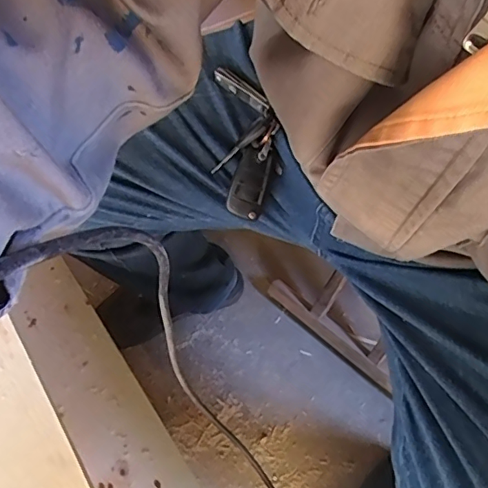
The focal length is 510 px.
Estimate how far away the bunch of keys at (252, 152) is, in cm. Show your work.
Endpoints: (248, 82), (244, 219)
True size ≈ 12.5 cm
Size in the image = √((248 − 244)² + (219 − 82)²) = 137 px
Distance from the camera = focal length × true size / size in the image = 510 × 12.5 / 137 = 46.5 cm
